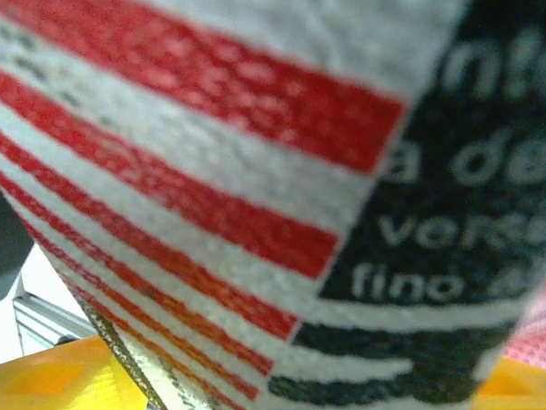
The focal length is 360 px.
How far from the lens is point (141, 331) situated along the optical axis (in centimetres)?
6.7

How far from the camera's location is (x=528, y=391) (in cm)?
6.3

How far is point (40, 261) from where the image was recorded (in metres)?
0.573

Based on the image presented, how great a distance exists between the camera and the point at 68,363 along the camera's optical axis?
0.071 metres

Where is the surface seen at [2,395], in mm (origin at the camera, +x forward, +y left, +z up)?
(59, 46, -32)

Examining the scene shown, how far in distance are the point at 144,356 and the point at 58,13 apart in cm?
6.4

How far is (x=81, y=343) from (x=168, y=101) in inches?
2.57

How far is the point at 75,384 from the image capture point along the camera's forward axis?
6.4cm

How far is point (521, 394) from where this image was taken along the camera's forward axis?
6.2 centimetres

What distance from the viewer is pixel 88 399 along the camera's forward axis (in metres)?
0.061

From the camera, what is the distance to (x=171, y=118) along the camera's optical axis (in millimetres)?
39

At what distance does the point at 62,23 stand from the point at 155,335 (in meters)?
0.052

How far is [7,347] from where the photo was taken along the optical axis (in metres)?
0.691

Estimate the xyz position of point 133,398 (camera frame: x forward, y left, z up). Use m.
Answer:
(0.080, 0.032, -0.044)

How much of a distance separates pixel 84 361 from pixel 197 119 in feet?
0.198

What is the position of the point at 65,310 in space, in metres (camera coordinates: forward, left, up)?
(0.555, 0.327, -0.166)
